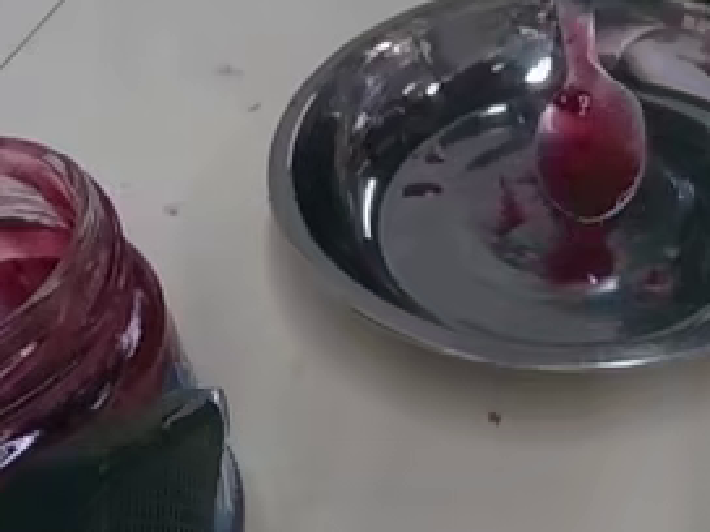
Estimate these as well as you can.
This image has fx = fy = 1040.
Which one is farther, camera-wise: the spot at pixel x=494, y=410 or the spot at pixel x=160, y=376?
The spot at pixel x=494, y=410.

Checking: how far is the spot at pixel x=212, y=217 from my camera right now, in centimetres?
About 27.7 centimetres.

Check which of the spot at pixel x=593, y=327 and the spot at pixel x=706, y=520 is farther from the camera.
The spot at pixel x=593, y=327.

